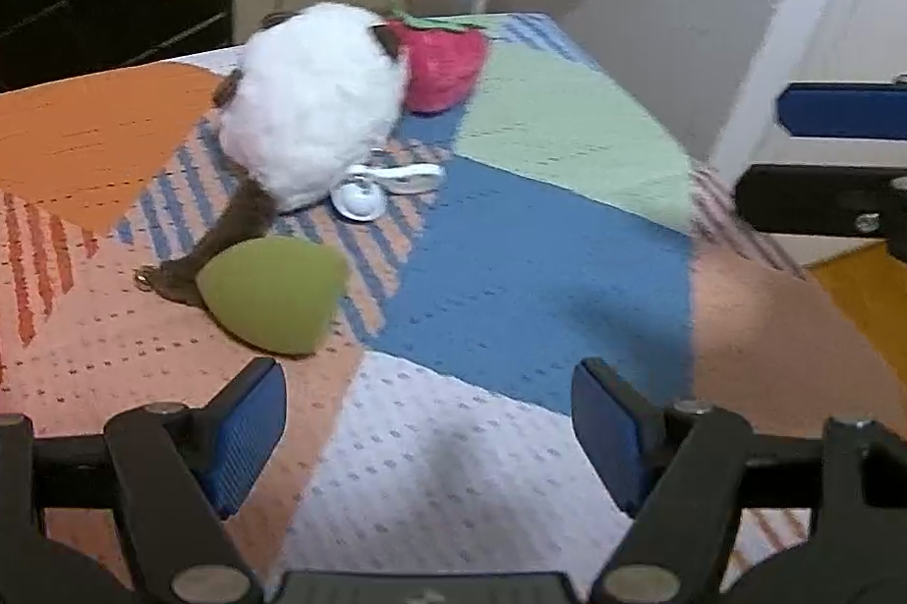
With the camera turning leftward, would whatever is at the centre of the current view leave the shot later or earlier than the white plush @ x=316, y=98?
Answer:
Earlier
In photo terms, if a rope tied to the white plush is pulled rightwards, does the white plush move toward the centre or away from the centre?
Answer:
Toward the centre
